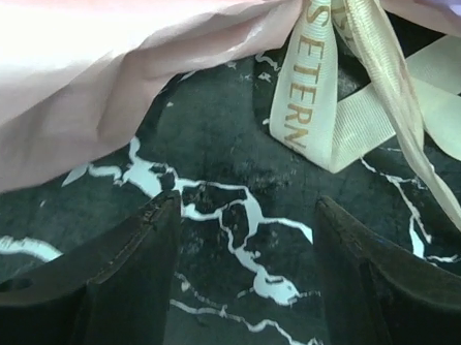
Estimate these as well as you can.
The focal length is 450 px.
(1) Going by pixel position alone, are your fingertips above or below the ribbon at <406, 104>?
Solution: below
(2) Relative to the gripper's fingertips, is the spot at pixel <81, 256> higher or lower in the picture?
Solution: lower
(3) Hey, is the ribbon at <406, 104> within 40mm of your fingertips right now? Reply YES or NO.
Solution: NO
